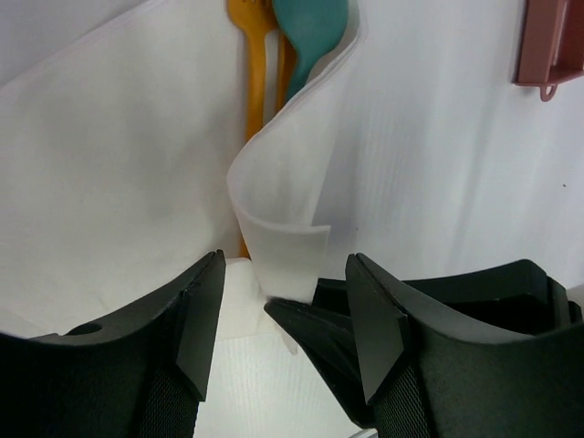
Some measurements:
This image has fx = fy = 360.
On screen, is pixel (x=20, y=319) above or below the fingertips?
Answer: Below
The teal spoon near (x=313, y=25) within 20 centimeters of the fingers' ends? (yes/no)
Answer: Yes
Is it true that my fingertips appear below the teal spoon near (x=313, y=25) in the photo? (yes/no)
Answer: Yes
